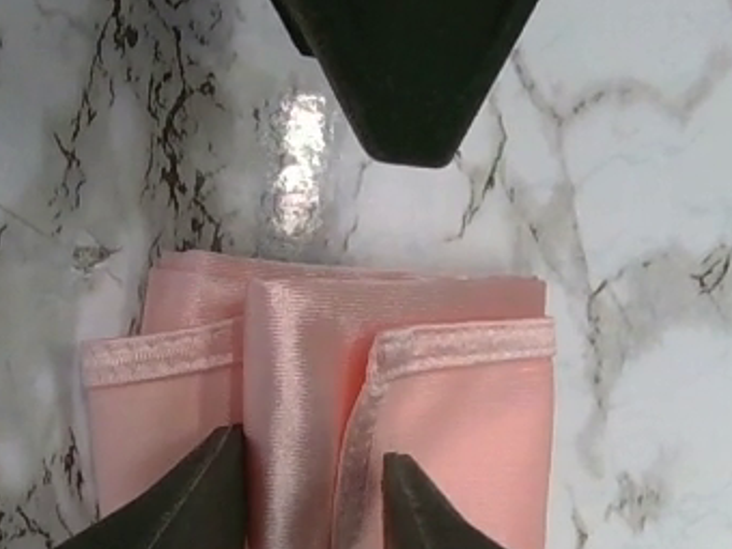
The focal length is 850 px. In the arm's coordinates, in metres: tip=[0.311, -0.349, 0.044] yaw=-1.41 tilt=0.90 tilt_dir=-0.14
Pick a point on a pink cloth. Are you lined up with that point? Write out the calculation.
Pink cloth: pixel (341, 367)
Going straight down, the gripper lands at: (303, 473)
Error right in the picture ≈ 0.006 m
Error up in the picture ≈ 0.019 m
Picture right, in the arm's axes = (cos(yaw), sin(yaw)) = (cos(-1.41), sin(-1.41)) = (0.160, -0.987)
Picture up, in the arm's axes = (-sin(yaw), cos(yaw)) = (0.987, 0.160)
Move = error right × picture right + error up × picture up = 0.006 × (0.160, -0.987) + 0.019 × (0.987, 0.160) = (0.020, -0.003) m
Target = tip + move = (0.311, -0.349) + (0.020, -0.003) = (0.331, -0.352) m
Distance to move = √(0.020² + (-0.003)²) = 0.02022 m
Lined up (within 0.02 m)? 0.02022 ≥ 0.02, so no
